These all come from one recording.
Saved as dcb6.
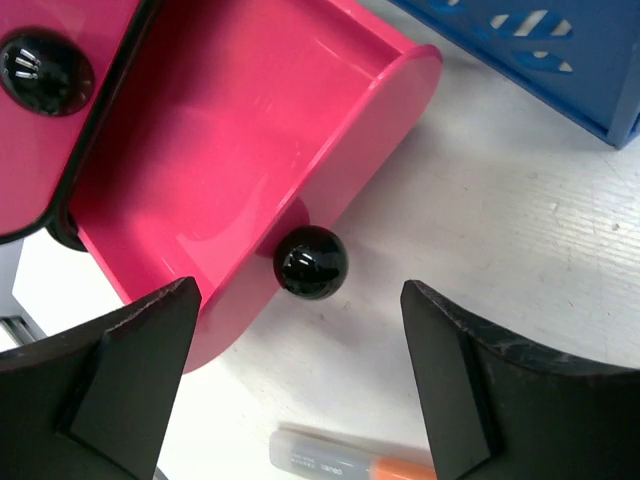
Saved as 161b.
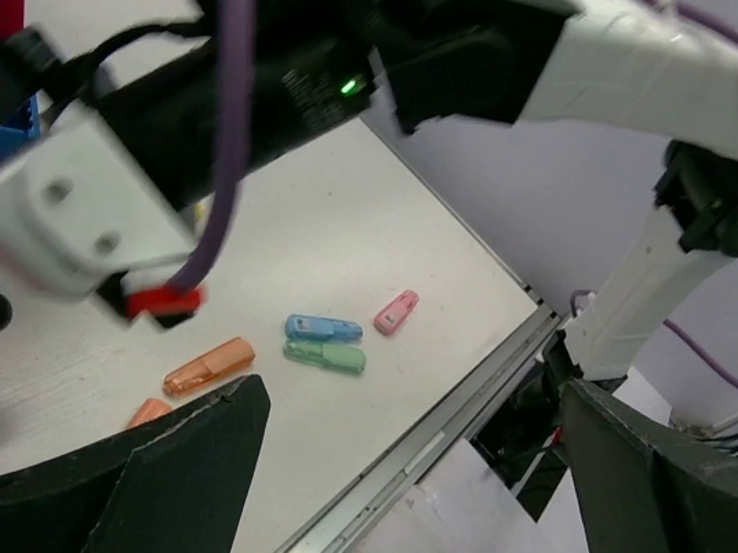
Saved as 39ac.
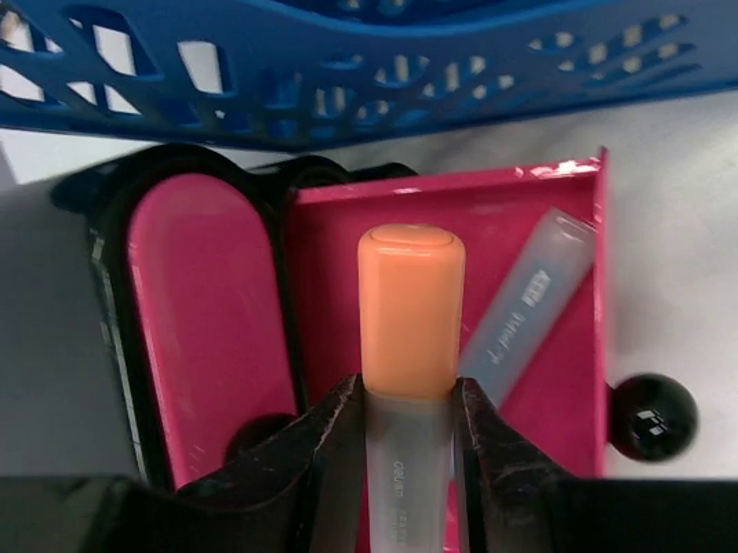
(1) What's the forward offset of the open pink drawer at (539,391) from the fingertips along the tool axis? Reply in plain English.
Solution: Close to 0.039 m.
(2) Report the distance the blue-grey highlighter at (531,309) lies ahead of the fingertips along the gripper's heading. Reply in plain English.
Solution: Estimated 0.047 m.
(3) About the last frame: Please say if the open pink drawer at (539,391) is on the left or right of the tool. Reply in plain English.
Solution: Right!
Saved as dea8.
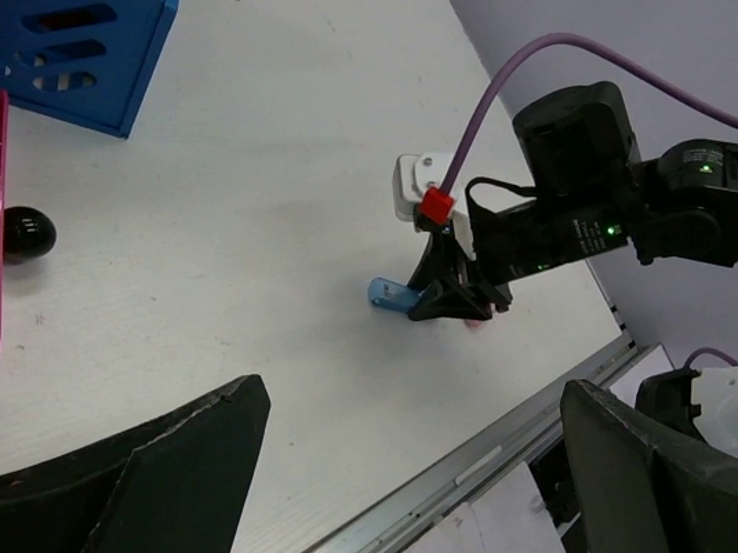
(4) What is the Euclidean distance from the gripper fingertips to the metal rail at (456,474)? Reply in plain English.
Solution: Roughly 0.355 m.
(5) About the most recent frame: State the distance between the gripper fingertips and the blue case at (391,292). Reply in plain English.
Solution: Around 0.342 m to the blue case at (391,292).
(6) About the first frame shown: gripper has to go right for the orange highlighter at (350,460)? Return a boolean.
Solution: True
